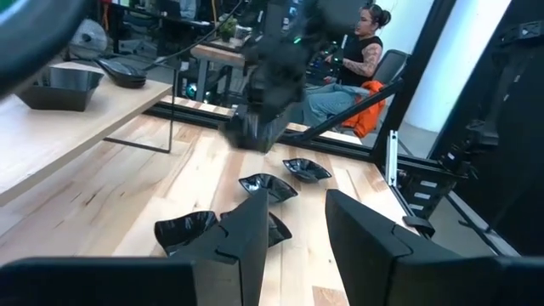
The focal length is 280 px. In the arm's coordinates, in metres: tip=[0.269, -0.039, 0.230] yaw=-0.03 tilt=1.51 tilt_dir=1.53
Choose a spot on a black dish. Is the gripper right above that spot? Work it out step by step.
Black dish: at (61, 92)
Going straight down, the gripper lands: below the picture
Error right in the picture ≈ -0.258 m
Error up in the picture ≈ 0.230 m
Picture right, in the arm's axes = (cos(yaw), sin(yaw)) = (cos(-0.03), sin(-0.03)) = (1.000, -0.030)
Picture up, in the arm's axes = (-sin(yaw), cos(yaw)) = (0.030, 1.000)
Move = error right × picture right + error up × picture up = -0.258 × (1.000, -0.030) + 0.230 × (0.030, 1.000) = (-0.251, 0.238) m
Target = tip + move = (0.269, -0.039) + (-0.251, 0.238) = (0.018, 0.199) m
Distance to move = √((-0.251)² + 0.238²) = 0.346 m
Lined up (within 0.02 m)? 0.346 ≥ 0.02, so no
